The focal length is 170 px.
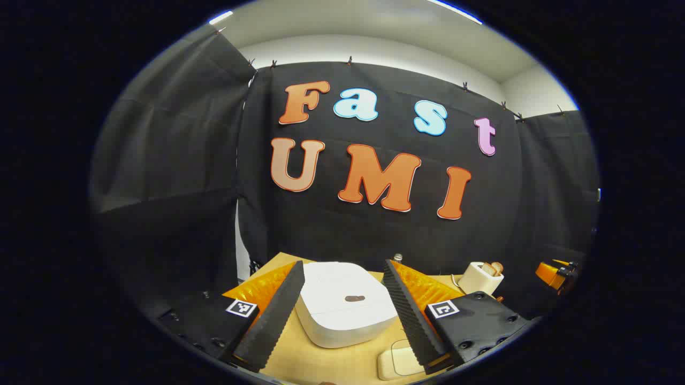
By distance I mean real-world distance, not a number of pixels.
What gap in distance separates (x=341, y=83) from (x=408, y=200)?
816mm

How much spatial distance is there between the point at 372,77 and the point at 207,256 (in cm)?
148.4

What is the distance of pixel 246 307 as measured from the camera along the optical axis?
6.2cm

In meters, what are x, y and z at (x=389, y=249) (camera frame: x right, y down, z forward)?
(0.245, 0.321, 0.825)

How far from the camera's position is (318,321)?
0.22 m

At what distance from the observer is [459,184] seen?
29.67 inches

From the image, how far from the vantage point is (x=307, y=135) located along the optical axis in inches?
32.58

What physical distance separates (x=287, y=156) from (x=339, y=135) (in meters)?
0.30

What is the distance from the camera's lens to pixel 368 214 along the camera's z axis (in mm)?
822

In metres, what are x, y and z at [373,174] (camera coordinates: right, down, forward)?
(0.147, -0.110, 0.794)

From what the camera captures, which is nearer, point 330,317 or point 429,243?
point 330,317

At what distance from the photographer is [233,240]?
912 mm

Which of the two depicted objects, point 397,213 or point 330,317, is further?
point 397,213

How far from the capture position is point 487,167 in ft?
2.36

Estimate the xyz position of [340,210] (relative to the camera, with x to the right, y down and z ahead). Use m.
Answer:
(-0.010, 0.089, 0.844)

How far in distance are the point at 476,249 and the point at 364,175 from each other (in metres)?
0.86

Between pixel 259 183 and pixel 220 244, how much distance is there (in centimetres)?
49.6

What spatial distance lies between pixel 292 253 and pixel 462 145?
120.6cm

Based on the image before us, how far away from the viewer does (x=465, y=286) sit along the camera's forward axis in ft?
1.85

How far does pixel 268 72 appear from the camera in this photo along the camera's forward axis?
81.8 centimetres

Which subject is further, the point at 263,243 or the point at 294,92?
the point at 263,243
